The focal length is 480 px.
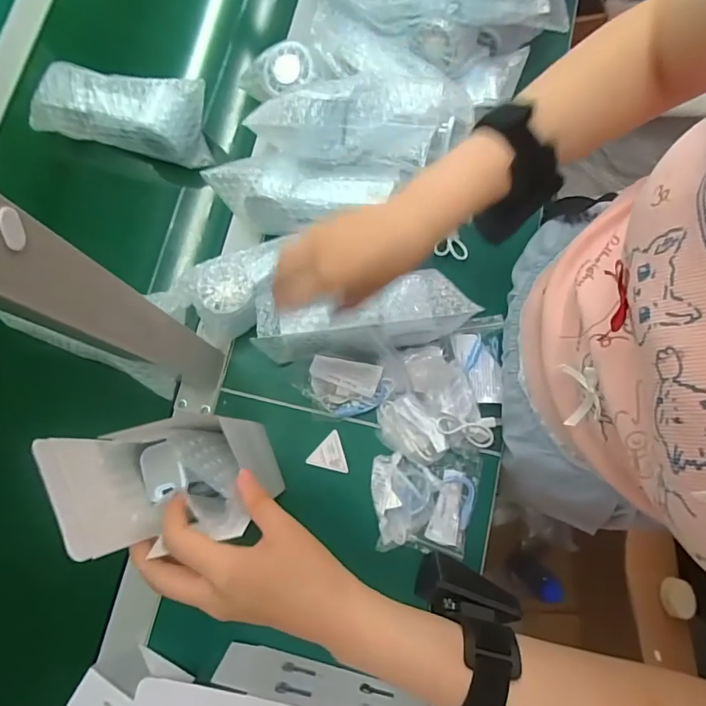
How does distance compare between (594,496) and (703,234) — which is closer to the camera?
(703,234)

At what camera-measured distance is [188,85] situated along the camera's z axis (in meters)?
0.490

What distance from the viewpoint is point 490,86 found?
492mm

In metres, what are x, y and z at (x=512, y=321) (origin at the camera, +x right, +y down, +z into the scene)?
(0.145, -0.029, 0.432)

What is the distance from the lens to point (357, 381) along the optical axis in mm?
479

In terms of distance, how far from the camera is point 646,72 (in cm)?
29.9

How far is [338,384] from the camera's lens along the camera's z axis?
1.580 ft

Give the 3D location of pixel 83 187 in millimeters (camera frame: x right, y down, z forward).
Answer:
(-569, -350, 1005)

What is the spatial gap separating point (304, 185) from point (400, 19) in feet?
0.676

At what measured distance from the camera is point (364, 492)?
48.1cm

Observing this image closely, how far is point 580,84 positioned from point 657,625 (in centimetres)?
96.9

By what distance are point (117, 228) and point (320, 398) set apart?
0.843 meters

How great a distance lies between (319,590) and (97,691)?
25.5 cm

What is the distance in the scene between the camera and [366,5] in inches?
18.93

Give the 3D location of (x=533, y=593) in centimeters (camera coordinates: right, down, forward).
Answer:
(39.1, 52.0, 102.8)

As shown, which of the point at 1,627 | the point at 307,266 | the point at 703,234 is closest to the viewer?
the point at 703,234

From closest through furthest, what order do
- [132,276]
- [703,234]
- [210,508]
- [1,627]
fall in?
1. [703,234]
2. [210,508]
3. [1,627]
4. [132,276]

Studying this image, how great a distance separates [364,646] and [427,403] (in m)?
0.243

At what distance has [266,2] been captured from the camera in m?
1.026

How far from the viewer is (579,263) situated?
32.7cm

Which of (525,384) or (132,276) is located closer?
(525,384)

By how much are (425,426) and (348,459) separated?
0.087 meters

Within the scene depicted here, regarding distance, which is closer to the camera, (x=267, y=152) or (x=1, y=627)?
(x=267, y=152)
